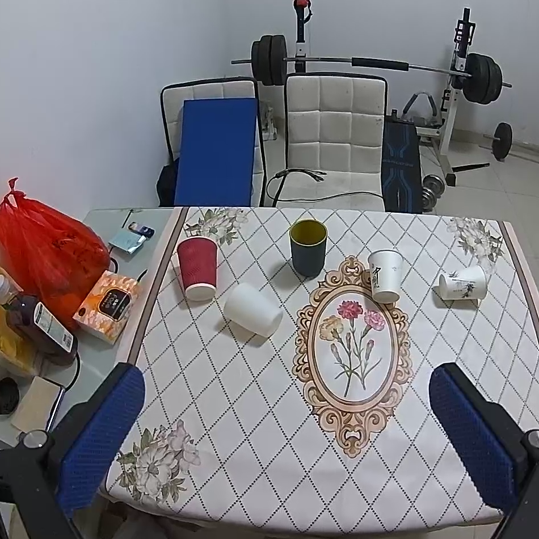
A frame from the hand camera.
Prompt: Someone wants to drag the bottle to the red ribbed paper cup @ (197, 270). Do they drag it right or left in the picture?
Response: right

Prompt: Looking at the white printed cup @ (384, 276), would the barbell rack @ (373, 64) have to come closer to the camera or go farther from it to end up there?
Response: closer

Prompt: Is the plain white cup @ (252, 310) too wide to fit between gripper fingers opened all the way to 2.3 inches? Write 1 for yes and 0 for no.
Response: 1

Prompt: To end up at the plain white cup @ (252, 310), should the red plastic bag @ (47, 255) be nudged left or right?
Response: right

Prompt: Would a 1.9 inches gap between the fingers be too small for the red ribbed paper cup @ (197, 270)? Write 1 for yes and 0 for no.
Response: 1

